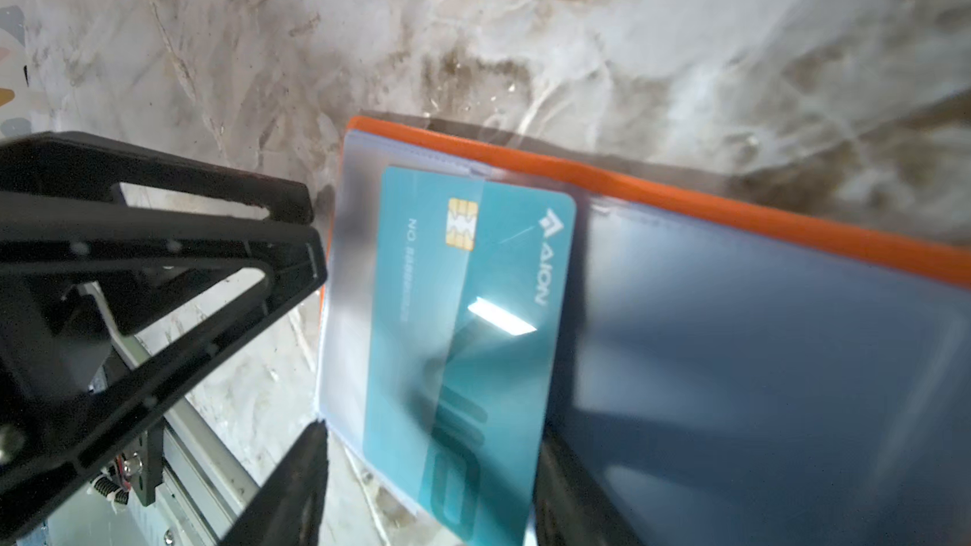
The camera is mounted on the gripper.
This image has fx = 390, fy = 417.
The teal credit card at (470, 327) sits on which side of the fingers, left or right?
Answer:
The teal credit card at (470, 327)? right.
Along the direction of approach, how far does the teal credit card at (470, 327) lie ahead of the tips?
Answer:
1 cm along the approach axis.
